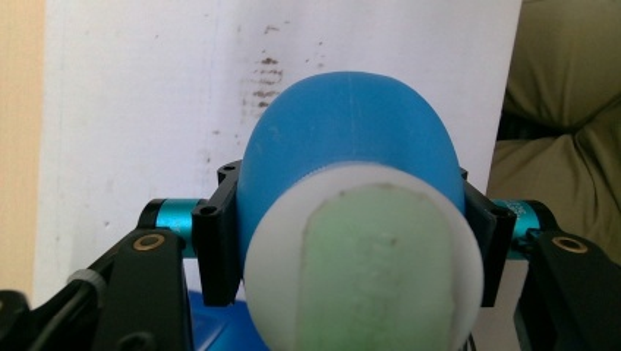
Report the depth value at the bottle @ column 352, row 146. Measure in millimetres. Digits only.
74
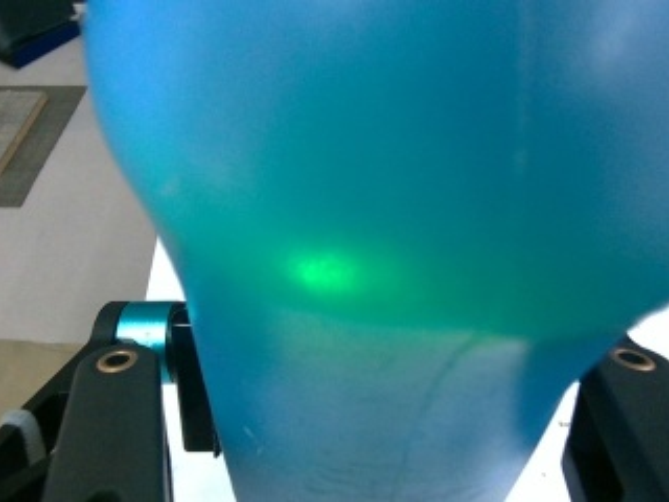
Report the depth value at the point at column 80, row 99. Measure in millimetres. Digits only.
1575
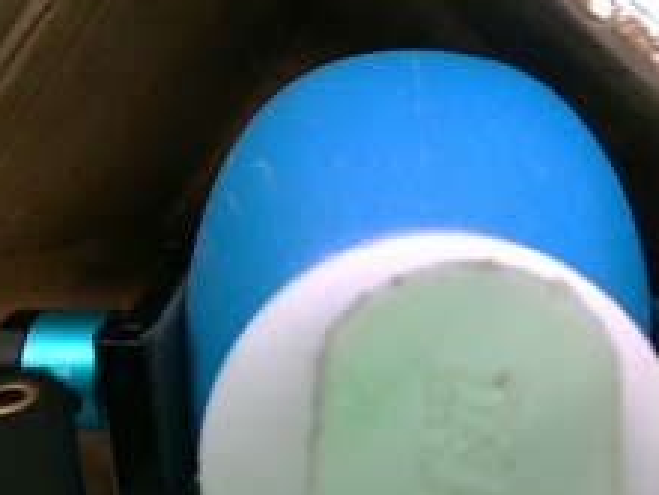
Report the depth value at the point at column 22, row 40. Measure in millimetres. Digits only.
97
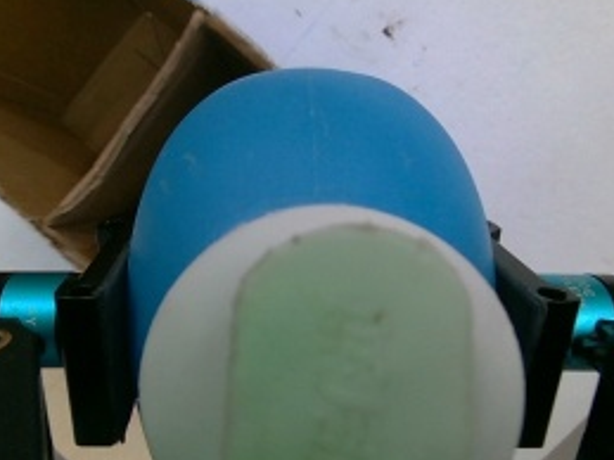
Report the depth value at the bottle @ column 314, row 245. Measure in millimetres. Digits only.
59
